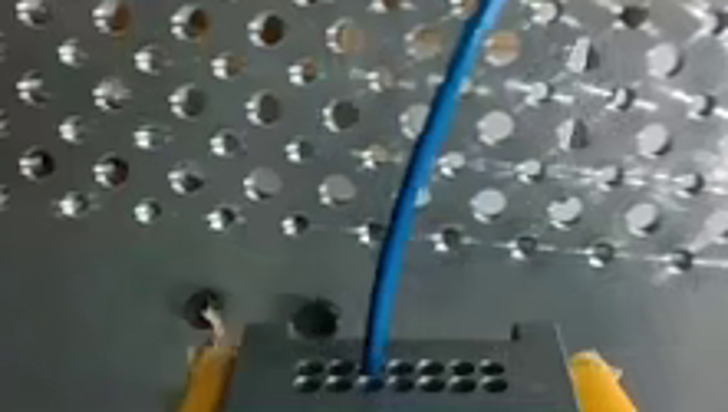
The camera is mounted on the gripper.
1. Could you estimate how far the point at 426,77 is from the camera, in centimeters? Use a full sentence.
The camera is separated from the point at 426,77 by 25.3 centimeters.
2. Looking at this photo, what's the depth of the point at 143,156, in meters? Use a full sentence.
Measured from the camera, the point at 143,156 is 0.263 meters away.
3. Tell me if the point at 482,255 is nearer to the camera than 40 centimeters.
yes
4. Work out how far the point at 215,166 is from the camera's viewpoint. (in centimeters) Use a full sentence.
Relative to the camera, the point at 215,166 sits at a depth of 26.2 centimeters.
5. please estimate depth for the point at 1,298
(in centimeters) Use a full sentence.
From where the picture was taken, the point at 1,298 is about 27.3 centimeters away.
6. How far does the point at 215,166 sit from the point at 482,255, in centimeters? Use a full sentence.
A string stretched from the point at 482,255 to the point at 215,166 would measure 7.4 centimeters.
